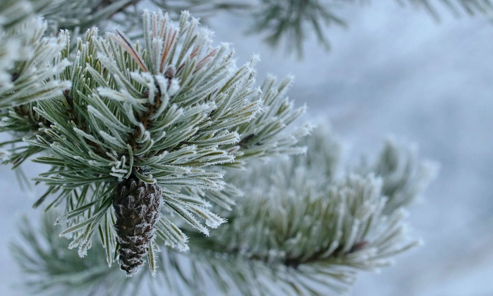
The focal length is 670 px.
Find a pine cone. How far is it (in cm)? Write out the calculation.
Pixel: (135, 220)
Opposite edges: (129, 276), (139, 179)
Size in pixels = √((139 - 129)² + (276 - 179)²) = 98 px
Physical size ≈ 4.7 cm
Depth = focal length · physical size / size in pixels = 670 · 4.7 / 98 = 32.1 cm
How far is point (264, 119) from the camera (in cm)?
38.6
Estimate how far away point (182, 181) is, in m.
0.333
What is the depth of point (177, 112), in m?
0.295
